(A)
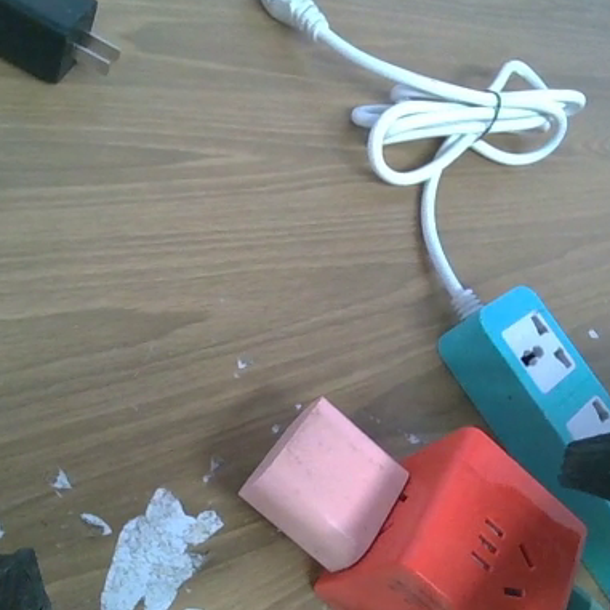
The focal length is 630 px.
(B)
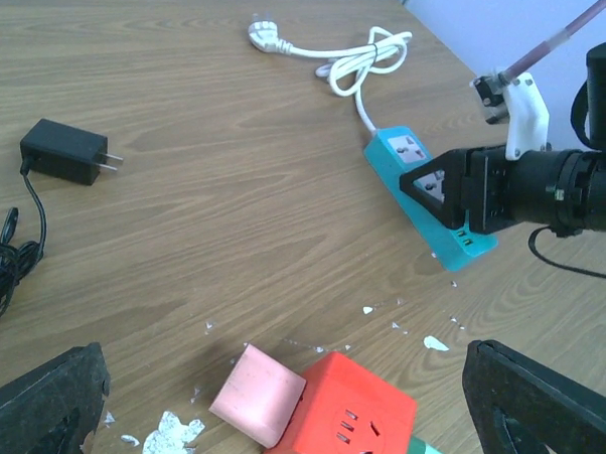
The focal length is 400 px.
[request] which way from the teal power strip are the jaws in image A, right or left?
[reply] Left
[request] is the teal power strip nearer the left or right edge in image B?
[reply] Right
